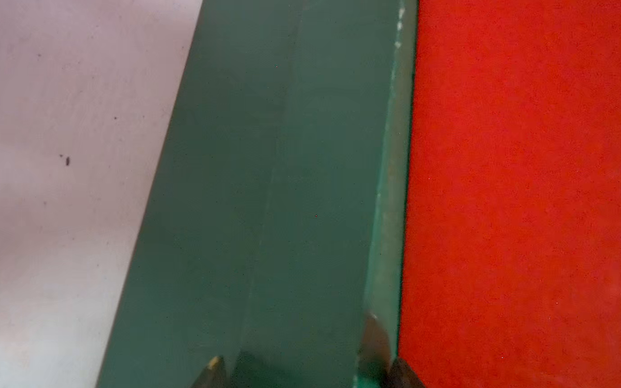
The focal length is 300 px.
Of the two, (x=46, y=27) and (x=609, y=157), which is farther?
(x=46, y=27)

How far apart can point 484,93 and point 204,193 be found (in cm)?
11.0

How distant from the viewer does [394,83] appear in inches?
3.82

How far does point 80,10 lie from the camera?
121mm

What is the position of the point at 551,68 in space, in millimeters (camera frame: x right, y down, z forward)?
(69, -34, 89)

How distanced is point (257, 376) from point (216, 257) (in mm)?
46

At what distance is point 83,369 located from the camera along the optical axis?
0.123 meters

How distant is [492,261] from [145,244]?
13.8 centimetres

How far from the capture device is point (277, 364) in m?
0.084

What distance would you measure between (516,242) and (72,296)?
0.526 ft

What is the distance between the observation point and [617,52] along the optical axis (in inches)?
3.19

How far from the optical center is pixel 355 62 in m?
0.105

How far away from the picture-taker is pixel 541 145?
0.284ft

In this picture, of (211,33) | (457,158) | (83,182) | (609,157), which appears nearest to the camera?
(609,157)

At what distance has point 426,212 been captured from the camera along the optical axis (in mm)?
100

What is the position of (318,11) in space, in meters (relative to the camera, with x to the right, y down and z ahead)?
(0.003, -0.067, 0.122)

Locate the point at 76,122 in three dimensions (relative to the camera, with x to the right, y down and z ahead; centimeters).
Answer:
(-9.4, -2.7, 12.0)

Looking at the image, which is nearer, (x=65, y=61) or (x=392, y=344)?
(x=392, y=344)

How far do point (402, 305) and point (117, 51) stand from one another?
0.151 metres

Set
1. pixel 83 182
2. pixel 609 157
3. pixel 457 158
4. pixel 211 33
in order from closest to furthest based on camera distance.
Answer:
pixel 609 157 → pixel 457 158 → pixel 83 182 → pixel 211 33

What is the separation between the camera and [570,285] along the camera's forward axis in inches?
3.07

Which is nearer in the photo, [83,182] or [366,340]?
[366,340]
